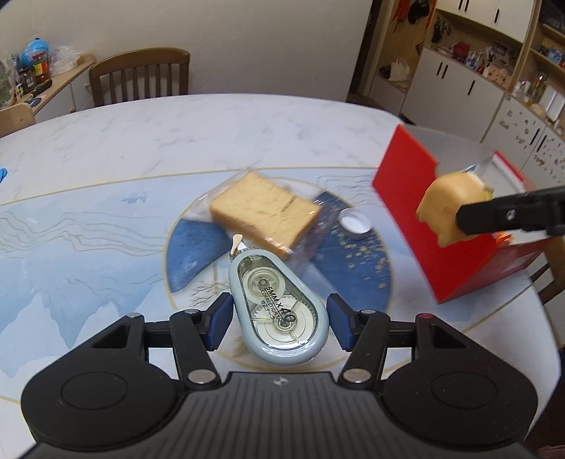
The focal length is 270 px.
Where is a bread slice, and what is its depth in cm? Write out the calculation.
Position in the image: (257, 209)
Edge pixels: (223, 192), (304, 234)
Size in the image = √((304 − 223)² + (234 − 192)²) = 91 px
Real size ≈ 10.3 cm
Depth = focal length × real size / size in the image = 270 × 10.3 / 91 = 30.6 cm
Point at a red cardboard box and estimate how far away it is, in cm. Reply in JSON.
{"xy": [465, 267], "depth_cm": 21.9}
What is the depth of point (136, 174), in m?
0.33
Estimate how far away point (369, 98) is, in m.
2.79
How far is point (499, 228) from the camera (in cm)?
10.4
